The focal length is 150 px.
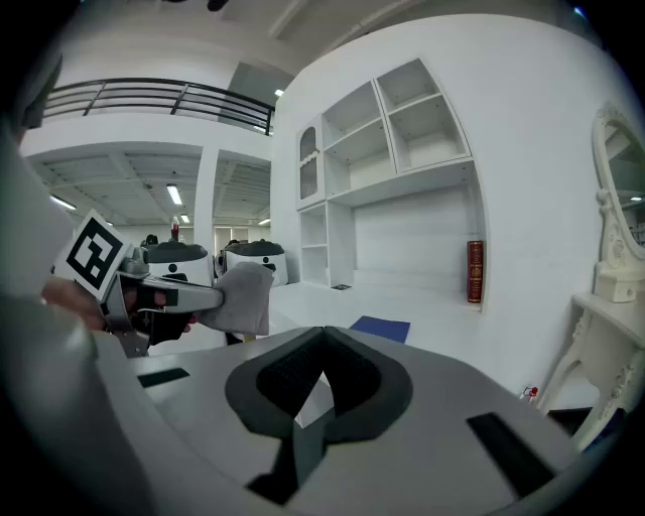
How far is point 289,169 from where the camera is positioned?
1.621 meters

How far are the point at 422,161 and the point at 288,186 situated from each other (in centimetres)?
137.8

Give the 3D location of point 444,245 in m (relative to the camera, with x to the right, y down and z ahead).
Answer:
(0.585, -0.027, 0.620)

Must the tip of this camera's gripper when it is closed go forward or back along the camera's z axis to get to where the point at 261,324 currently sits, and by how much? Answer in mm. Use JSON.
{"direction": "forward", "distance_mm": 95}

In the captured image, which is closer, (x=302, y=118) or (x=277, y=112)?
(x=302, y=118)

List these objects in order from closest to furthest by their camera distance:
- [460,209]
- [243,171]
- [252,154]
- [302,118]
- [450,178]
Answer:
[450,178]
[460,209]
[302,118]
[252,154]
[243,171]

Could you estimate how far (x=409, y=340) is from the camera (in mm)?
310

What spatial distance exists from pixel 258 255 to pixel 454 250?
1307mm

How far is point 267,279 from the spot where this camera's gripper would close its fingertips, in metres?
0.148

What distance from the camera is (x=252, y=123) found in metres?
2.038

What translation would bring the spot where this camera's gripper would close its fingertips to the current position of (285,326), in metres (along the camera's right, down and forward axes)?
(-0.126, 0.214, 0.396)

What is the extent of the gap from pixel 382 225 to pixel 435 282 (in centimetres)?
43.3

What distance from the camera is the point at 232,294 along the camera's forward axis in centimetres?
19.0

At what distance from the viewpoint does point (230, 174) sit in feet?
8.024

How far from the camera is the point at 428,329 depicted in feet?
1.117

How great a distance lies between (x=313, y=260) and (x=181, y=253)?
2.895 ft

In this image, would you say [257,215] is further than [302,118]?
Yes

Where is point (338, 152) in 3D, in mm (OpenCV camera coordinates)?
(93, -613, 852)

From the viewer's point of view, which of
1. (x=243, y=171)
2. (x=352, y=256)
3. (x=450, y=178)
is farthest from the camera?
(x=243, y=171)

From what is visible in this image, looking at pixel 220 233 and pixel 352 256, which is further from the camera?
pixel 220 233

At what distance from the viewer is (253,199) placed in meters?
3.907

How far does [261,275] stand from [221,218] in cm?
601.3

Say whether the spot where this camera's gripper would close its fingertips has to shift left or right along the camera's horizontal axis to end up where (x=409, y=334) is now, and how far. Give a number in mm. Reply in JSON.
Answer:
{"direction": "right", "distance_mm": 230}

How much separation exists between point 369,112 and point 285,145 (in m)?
1.295

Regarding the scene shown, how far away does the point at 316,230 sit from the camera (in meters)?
1.134

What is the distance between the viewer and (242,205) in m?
4.211

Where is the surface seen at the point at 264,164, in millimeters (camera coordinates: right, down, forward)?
(-923, -1359, 2131)
